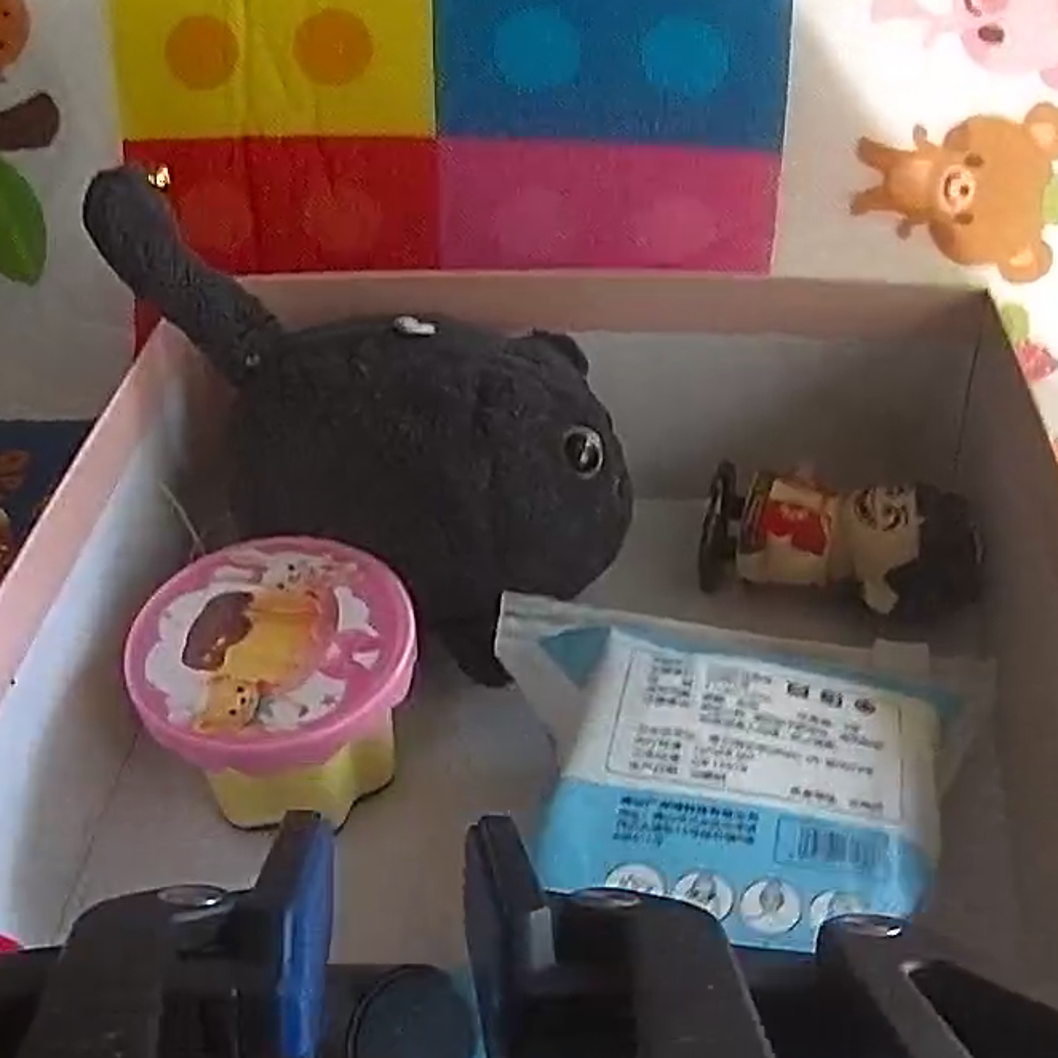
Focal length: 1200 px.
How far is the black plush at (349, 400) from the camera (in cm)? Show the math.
Real size ≈ 12.9 cm
Edges: (91, 239), (610, 563)
Size in the image = √((610 - 91)² + (563 - 239)²) = 612 px
Distance from the camera = focal length · real size / size in the image = 1200 · 12.9 / 612 = 25.3 cm
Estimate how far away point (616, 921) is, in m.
0.100
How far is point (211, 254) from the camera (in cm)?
36.0
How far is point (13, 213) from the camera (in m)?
0.365
